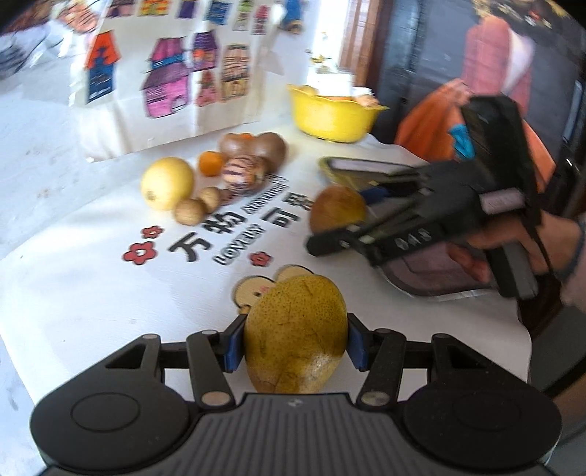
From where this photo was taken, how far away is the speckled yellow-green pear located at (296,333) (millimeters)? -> Approximately 116 mm
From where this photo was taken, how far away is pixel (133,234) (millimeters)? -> Approximately 225 mm
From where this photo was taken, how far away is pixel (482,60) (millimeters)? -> Approximately 531 mm
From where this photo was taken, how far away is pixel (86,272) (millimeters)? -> Approximately 178 mm
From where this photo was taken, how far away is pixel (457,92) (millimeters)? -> Approximately 635 mm
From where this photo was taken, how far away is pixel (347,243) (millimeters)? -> Approximately 193 mm
